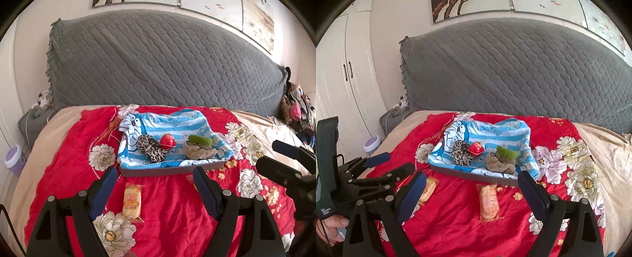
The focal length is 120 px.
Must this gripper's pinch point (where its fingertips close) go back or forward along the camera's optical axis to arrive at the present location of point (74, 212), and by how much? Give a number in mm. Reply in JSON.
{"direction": "back", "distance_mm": 80}

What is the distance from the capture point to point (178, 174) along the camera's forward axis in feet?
1.042

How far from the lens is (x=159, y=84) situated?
0.616m

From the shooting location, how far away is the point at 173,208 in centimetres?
24.2

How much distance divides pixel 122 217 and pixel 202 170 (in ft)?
0.738

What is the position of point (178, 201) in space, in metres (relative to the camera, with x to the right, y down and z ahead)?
(0.053, 0.156, 0.258)

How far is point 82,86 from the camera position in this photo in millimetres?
544

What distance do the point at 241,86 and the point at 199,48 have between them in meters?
0.421

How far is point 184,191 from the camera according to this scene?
0.909 ft

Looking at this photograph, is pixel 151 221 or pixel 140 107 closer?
pixel 151 221

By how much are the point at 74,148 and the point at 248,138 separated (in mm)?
675

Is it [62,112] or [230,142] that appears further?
[62,112]

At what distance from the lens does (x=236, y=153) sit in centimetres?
36.3

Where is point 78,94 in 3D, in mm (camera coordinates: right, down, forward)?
(-439, -230, 562)

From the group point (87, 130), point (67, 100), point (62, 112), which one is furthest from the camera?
point (67, 100)

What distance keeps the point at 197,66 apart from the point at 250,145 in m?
0.499

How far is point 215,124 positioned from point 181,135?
19.2cm

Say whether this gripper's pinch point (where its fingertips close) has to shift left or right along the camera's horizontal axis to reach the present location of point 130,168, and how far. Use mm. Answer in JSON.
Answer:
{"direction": "left", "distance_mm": 59}

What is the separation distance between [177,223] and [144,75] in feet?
2.076

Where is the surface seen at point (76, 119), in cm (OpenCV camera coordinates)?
(-36.5, -7.1, 46.8)

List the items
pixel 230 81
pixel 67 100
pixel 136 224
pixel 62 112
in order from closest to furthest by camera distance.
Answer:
pixel 136 224
pixel 62 112
pixel 67 100
pixel 230 81

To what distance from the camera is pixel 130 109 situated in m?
0.550

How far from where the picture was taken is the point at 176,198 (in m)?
0.263

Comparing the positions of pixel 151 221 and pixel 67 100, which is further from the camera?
pixel 67 100

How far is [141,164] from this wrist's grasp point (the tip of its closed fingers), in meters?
0.170

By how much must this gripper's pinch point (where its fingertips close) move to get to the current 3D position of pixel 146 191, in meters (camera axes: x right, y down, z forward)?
(-0.023, 0.103, 0.145)

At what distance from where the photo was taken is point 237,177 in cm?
29.0
